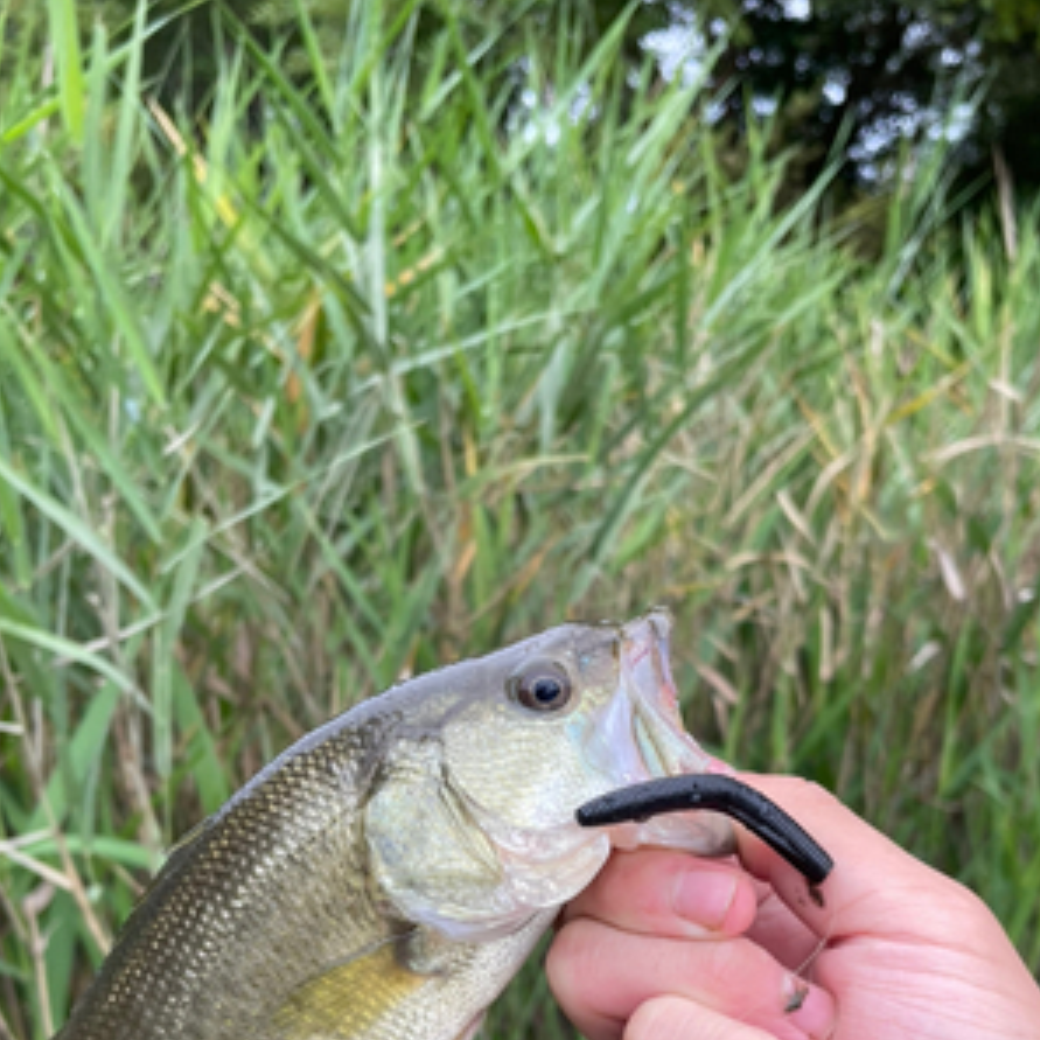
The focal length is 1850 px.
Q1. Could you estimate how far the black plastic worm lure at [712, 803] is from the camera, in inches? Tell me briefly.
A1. About 17.4 inches from the camera.

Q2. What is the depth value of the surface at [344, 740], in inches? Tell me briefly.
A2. That's 18.5 inches.

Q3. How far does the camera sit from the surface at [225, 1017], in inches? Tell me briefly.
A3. I'd estimate 18.4 inches.

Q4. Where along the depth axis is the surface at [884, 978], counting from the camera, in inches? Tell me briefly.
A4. Roughly 21.7 inches from the viewpoint.

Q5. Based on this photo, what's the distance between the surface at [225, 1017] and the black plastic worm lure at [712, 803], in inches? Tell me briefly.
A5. I'd say 5.3 inches.

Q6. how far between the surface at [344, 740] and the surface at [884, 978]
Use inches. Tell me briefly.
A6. They're about 7.2 inches apart.

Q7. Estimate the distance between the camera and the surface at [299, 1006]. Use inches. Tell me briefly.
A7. Somewhere near 18.3 inches.

